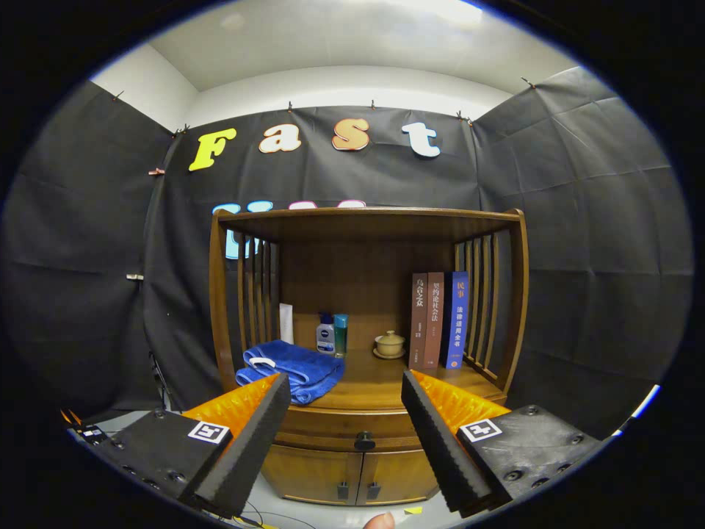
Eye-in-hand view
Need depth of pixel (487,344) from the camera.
Approximately 17.3 in.
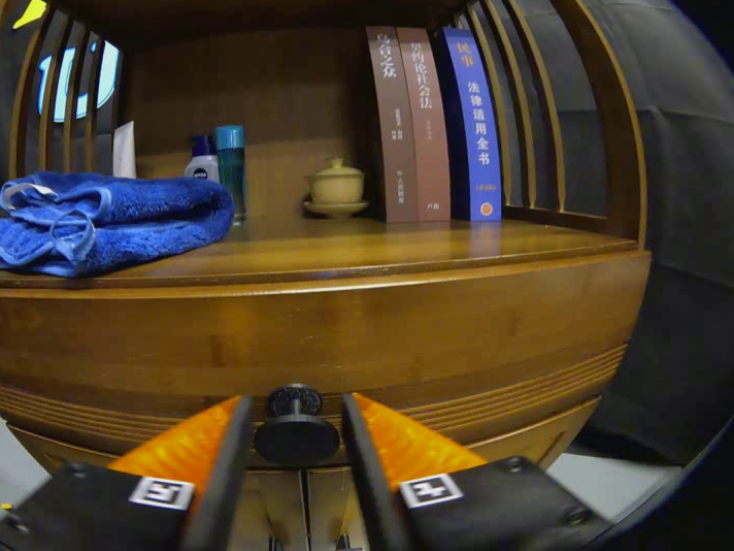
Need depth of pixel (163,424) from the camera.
Approximately 5.8 in.
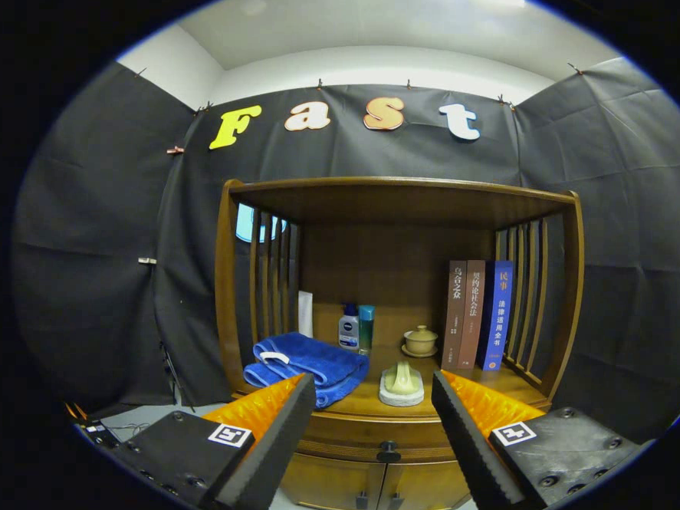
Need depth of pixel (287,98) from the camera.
Approximately 45.6 in.
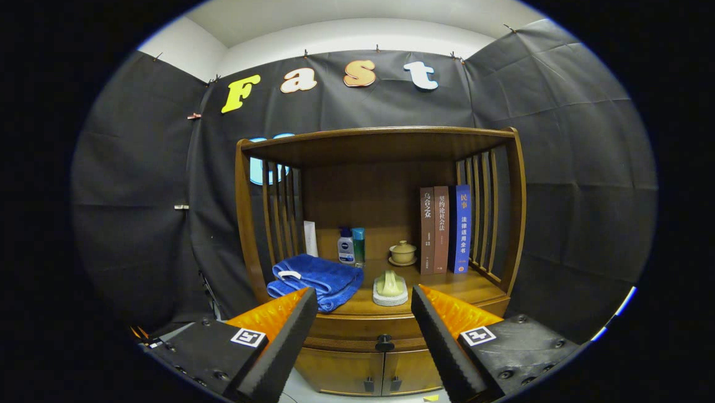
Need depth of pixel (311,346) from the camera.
Approximately 13.1 in.
